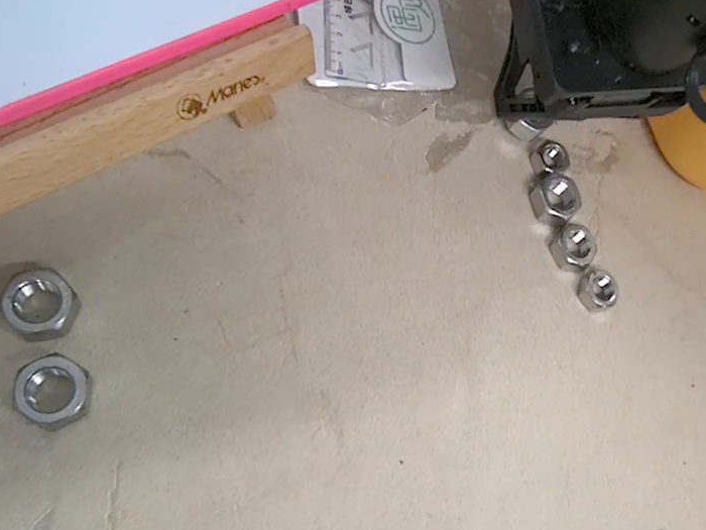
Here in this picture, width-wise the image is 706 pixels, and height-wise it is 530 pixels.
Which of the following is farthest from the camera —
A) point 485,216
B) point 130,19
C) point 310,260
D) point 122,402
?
point 485,216

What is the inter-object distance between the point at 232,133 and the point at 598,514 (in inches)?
9.32

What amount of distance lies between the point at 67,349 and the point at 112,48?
0.352 feet

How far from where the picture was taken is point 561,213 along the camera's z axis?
0.339 m

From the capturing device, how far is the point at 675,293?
0.348 metres

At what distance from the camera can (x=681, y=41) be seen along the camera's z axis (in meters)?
0.238

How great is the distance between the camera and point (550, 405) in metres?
0.313

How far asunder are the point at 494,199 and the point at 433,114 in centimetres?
5.1

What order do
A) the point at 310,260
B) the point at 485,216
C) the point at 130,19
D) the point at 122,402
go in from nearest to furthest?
the point at 130,19
the point at 122,402
the point at 310,260
the point at 485,216

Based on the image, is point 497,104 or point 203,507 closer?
point 203,507

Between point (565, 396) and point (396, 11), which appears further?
point (396, 11)

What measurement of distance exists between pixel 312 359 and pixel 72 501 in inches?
3.95

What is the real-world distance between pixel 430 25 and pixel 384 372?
17.2 cm

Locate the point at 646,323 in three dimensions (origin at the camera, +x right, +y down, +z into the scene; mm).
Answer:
(157, 29, 338)

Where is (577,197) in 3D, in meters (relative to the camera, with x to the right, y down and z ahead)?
(0.119, -0.033, 0.344)

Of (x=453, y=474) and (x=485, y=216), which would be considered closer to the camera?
(x=453, y=474)

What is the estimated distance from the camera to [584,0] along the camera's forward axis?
0.266 metres

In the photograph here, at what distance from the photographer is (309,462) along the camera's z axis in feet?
0.938

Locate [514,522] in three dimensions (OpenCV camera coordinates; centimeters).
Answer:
(7.4, 10.9, 29.2)

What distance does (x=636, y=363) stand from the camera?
32.9cm

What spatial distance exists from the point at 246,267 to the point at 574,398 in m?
0.164

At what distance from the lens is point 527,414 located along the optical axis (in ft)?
1.018

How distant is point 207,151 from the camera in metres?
0.323
